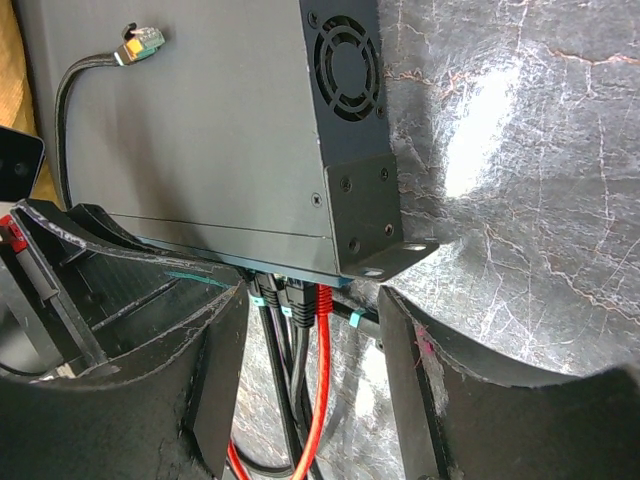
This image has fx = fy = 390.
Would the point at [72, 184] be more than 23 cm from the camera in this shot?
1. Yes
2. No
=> 1.
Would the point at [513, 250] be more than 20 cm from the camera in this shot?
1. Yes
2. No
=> 2.
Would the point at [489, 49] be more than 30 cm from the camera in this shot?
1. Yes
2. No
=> 2.
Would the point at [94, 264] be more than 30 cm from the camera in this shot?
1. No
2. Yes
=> 1.
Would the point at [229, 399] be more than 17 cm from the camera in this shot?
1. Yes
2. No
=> 2.
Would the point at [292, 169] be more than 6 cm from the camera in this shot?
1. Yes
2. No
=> 1.
